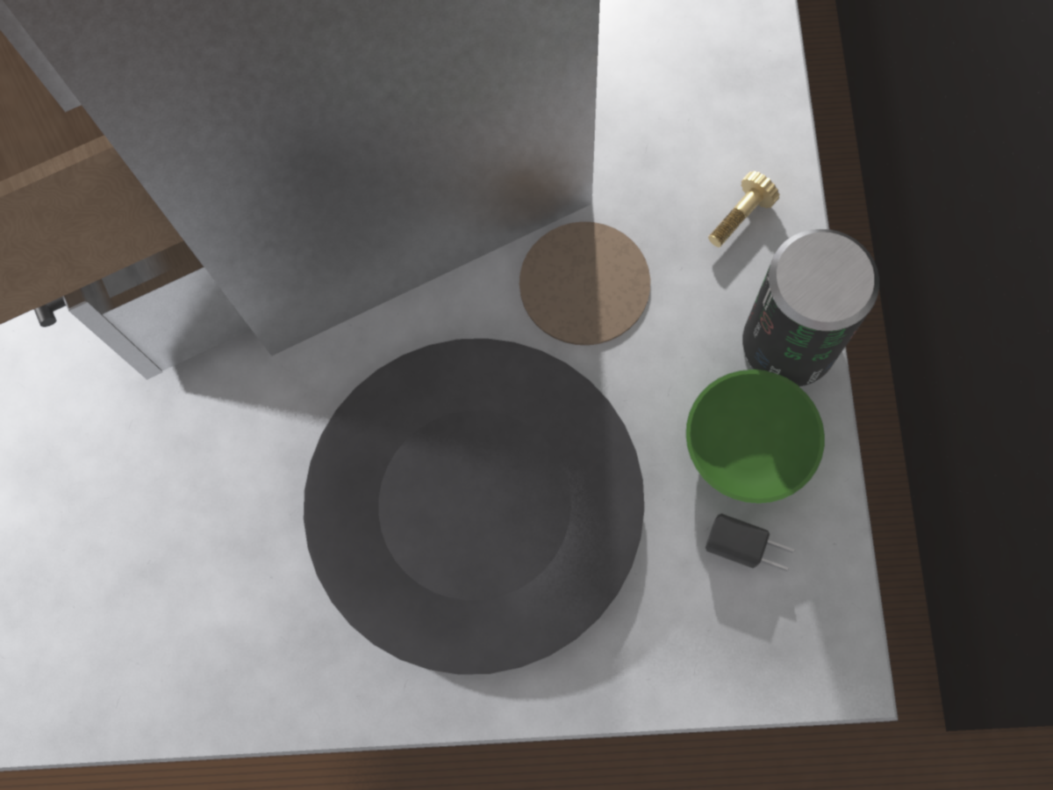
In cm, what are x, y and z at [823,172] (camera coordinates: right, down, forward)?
(44.0, -33.0, 174.1)

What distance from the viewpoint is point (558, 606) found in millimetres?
762

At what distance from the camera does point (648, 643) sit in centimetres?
76.4

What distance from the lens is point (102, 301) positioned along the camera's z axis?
2.345 ft

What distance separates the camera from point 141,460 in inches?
31.98

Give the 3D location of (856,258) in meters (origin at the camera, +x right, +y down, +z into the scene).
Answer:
(0.199, -0.082, 0.706)

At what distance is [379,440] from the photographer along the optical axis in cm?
80.2

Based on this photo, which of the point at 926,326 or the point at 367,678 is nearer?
the point at 367,678

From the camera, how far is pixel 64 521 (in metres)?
0.802

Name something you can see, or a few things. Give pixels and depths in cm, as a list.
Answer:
- plate (474, 506): 79.1 cm
- coaster (584, 283): 83.5 cm

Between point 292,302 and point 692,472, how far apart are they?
0.953ft

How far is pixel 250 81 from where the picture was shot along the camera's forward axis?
547mm

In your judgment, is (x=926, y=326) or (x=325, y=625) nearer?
(x=325, y=625)

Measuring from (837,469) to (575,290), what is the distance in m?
0.219

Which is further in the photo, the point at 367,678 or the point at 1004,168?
the point at 1004,168

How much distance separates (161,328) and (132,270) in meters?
0.098

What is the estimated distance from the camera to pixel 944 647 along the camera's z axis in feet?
4.896

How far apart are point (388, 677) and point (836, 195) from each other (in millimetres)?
1207
